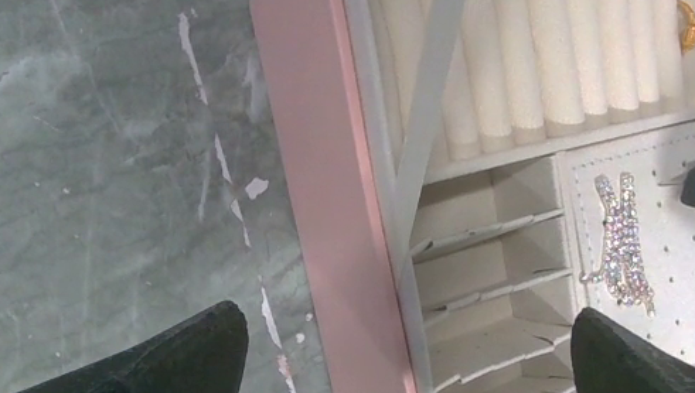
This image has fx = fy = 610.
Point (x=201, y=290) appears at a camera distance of 226 mm.
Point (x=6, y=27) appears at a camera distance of 204 mm.
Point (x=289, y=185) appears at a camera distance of 232 mm.
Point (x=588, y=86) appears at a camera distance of 202 mm.
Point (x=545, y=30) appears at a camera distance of 195 mm.
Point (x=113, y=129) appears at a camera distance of 215 mm.
